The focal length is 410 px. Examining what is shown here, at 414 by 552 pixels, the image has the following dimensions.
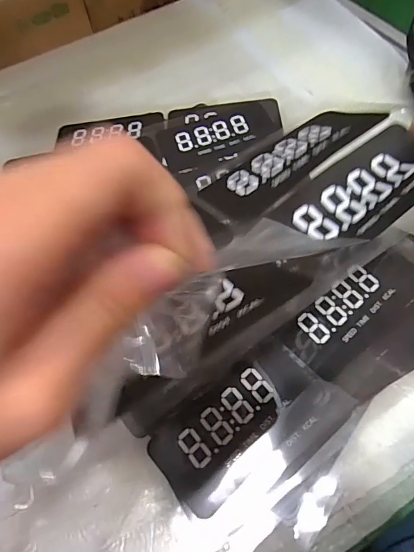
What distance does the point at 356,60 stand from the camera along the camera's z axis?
425mm

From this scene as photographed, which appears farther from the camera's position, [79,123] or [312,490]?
[79,123]

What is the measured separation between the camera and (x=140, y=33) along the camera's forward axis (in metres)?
0.481

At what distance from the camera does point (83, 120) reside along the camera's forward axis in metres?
0.428

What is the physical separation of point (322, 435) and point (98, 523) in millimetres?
147

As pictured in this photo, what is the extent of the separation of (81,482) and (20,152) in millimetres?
317

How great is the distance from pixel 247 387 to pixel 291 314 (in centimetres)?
6.3

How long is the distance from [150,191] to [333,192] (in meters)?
0.132

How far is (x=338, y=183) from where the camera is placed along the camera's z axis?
213 millimetres

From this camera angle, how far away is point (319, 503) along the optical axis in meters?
0.242

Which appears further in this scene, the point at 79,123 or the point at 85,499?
the point at 79,123

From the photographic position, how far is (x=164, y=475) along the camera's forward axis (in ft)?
0.830

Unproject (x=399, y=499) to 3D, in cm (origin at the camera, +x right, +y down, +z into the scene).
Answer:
(11.5, 13.4, 24.4)

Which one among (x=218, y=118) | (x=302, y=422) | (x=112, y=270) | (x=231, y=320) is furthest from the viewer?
(x=218, y=118)

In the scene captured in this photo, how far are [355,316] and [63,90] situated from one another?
38.6 centimetres

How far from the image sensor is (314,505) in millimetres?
242

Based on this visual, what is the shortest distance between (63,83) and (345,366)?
414 mm

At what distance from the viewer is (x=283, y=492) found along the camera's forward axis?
9.68 inches

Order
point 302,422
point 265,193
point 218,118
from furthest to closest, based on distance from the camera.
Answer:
point 218,118 → point 302,422 → point 265,193

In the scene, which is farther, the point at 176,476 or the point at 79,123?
the point at 79,123

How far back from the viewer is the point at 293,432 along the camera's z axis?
0.260 m

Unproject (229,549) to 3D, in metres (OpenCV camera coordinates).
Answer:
(0.013, 0.157, 0.234)

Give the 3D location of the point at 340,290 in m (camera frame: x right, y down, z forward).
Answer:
(0.100, 0.011, 0.306)
